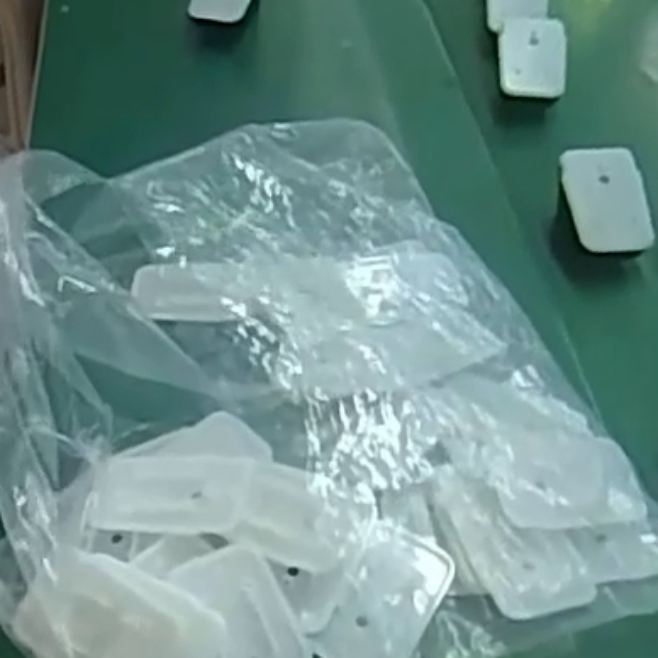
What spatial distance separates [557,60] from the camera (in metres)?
0.664

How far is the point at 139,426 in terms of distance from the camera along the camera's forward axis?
0.487 m

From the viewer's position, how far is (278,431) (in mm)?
478

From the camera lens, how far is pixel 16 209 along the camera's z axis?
0.445m

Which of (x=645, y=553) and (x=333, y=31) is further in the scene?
(x=333, y=31)

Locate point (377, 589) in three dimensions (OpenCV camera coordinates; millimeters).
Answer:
(20, 106, 416)

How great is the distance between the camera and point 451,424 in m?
0.412

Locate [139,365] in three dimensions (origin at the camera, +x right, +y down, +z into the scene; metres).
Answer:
(-0.092, 0.018, 0.497)

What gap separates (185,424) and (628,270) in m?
0.276

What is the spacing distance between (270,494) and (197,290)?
5.83 inches

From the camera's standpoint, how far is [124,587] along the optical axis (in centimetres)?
39.3

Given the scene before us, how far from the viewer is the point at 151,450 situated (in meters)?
0.471

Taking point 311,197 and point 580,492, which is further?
point 311,197

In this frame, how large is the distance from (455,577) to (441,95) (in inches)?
15.34

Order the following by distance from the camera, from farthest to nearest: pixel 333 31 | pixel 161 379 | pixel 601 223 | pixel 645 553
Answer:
pixel 333 31
pixel 601 223
pixel 161 379
pixel 645 553

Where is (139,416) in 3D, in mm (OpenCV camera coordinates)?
(-92, 42, 492)

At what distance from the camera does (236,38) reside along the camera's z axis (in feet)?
2.927

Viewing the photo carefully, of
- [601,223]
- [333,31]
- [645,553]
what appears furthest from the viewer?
[333,31]

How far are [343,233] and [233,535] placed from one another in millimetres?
171

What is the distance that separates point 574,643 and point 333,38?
0.590 metres

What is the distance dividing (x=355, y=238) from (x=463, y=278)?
5.7cm

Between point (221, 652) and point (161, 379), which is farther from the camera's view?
point (161, 379)

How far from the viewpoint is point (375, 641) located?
40.5 centimetres
